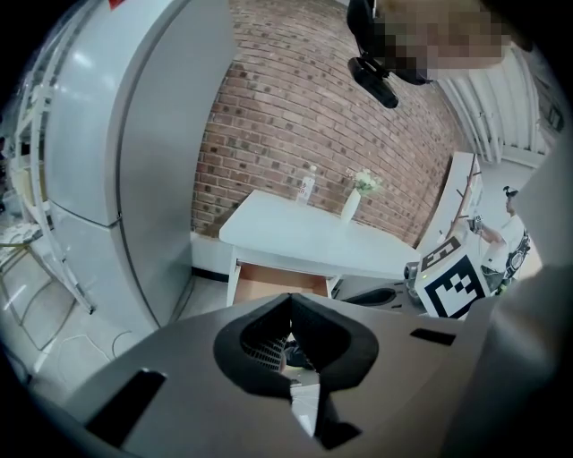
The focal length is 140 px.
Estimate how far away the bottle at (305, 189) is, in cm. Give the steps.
Real span ≈ 20.6 cm
Edge pixels: (301, 203), (314, 166)
Apparent span = √((314 − 301)² + (203 − 166)²) = 39 px
Depth = focal length × real span ÷ apparent span = 140 × 20.6 ÷ 39 = 73.9 cm
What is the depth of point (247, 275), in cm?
39.5
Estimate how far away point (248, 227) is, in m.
0.296
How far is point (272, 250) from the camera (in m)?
0.256
